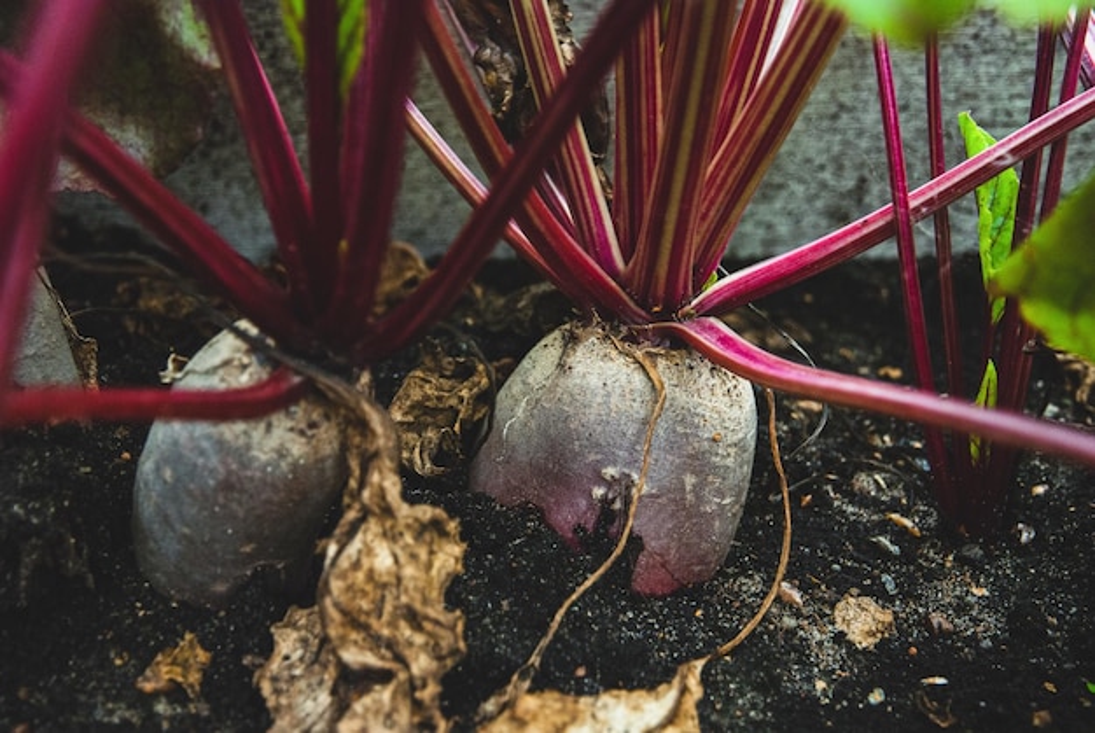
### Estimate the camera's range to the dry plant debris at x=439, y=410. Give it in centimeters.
around 43.7 centimetres

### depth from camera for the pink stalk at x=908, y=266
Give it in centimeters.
around 42.8 centimetres

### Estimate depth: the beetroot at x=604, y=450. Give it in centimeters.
around 40.4 centimetres

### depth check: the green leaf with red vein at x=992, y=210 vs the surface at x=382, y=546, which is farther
the green leaf with red vein at x=992, y=210

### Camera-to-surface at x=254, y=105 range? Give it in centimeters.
around 36.0 centimetres

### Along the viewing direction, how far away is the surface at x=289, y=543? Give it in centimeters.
around 38.3 centimetres

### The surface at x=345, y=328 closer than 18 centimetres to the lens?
no

